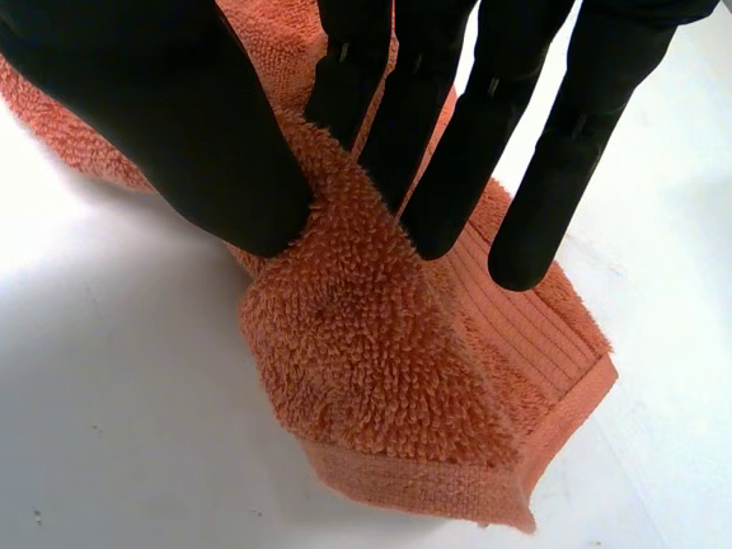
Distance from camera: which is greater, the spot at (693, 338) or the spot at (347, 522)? The spot at (693, 338)
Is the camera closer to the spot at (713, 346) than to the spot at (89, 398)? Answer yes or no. No
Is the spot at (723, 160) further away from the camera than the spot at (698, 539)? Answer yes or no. Yes
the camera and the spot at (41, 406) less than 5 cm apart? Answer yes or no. No
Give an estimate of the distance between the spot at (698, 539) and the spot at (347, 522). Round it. 16 cm
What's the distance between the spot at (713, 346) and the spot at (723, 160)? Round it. 18 cm
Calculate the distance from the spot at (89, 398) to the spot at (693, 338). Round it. 28 cm
